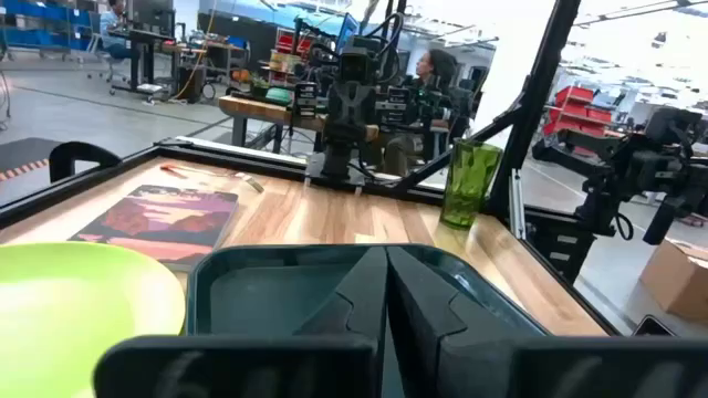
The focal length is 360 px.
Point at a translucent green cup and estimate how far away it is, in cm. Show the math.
Position in the image: (476, 155)
Opposite edges: (447, 180), (485, 189)
Apparent size = sqrt((485 - 447)**2 + (189 - 180)**2) = 39 px
Actual size ~ 7.3 cm
Distance from the camera = focal length * actual size / apparent size = 360 * 7.3 / 39 = 67.4 cm
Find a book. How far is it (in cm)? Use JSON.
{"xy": [166, 221], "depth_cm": 47.7}
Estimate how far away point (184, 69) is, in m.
5.158
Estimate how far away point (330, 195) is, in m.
0.718
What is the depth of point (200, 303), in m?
0.330
